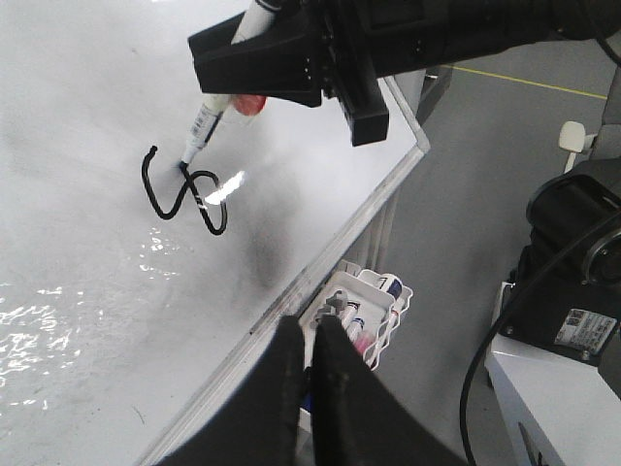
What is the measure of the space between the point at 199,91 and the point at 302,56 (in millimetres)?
122

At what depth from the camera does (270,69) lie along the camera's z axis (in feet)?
0.876

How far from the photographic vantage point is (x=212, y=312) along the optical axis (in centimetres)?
31.4

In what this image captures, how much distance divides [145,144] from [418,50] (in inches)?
6.97

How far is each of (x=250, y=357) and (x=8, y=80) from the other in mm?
217

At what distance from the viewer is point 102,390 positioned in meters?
0.246

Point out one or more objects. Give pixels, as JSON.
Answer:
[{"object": "white wire basket", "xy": [388, 292]}]

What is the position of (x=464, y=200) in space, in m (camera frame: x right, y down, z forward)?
(0.639, -0.055, 2.001)

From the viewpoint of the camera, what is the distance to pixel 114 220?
0.279 m

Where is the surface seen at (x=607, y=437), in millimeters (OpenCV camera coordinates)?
(270, 204, 438)

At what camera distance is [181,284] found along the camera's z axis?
0.303 m

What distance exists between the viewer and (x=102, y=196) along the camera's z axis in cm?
27.7

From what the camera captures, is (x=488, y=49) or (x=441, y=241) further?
(x=441, y=241)

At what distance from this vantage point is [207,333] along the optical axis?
30.6 centimetres

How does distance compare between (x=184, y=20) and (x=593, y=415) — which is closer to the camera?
(x=184, y=20)

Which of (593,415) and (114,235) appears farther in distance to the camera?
(593,415)

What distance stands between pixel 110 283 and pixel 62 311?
2.9cm

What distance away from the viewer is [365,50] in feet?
0.821
